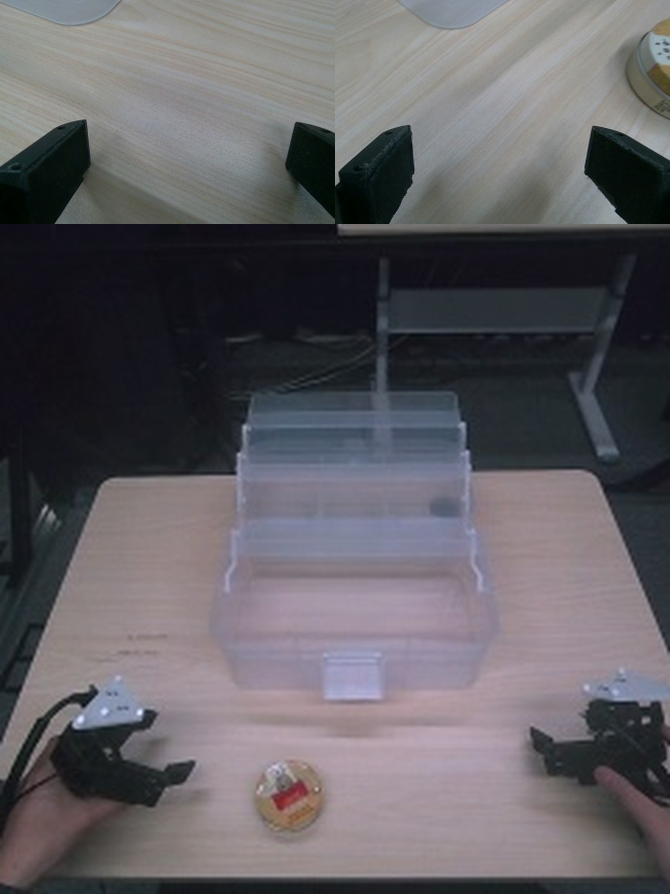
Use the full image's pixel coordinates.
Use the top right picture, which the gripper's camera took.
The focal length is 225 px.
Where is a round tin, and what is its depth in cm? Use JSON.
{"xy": [668, 72], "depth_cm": 12.6}
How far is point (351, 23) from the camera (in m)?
0.166
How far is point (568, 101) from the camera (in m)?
0.146
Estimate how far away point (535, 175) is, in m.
0.125
